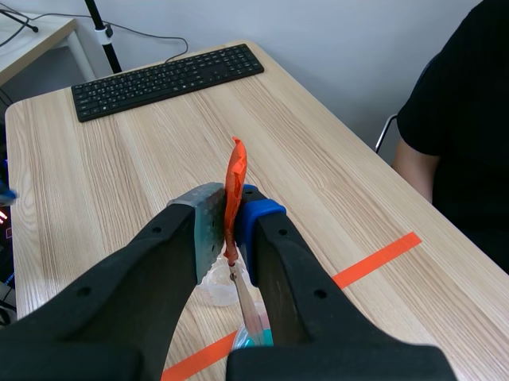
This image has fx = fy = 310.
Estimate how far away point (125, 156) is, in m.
0.57
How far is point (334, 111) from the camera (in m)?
0.94
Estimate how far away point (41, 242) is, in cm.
46.6
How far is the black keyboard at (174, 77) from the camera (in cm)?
69.7
